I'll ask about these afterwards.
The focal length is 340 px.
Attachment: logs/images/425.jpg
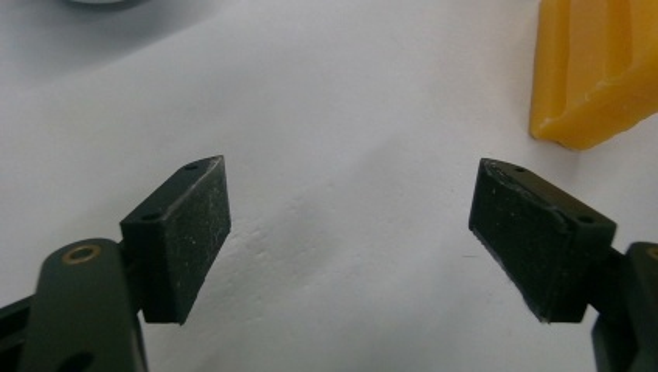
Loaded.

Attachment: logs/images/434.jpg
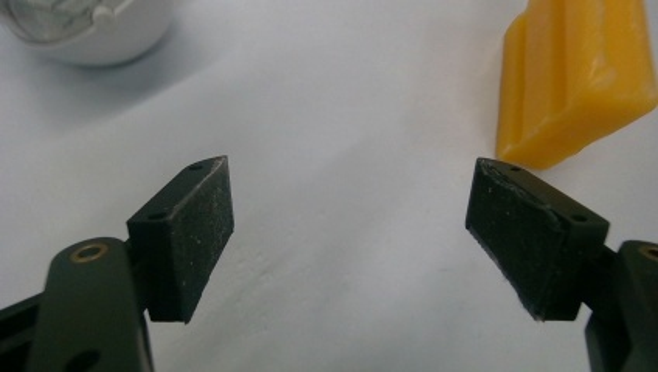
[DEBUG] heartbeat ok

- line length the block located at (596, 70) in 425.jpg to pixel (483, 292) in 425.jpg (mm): 103
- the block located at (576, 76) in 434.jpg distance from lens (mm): 142
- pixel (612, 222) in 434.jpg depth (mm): 188
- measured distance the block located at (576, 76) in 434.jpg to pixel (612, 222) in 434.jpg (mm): 98
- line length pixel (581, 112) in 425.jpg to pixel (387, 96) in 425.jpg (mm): 86
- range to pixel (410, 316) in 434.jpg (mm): 159
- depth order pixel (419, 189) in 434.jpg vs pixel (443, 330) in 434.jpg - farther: pixel (419, 189) in 434.jpg
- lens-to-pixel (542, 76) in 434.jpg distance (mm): 170
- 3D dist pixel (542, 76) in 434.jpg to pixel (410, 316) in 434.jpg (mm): 138
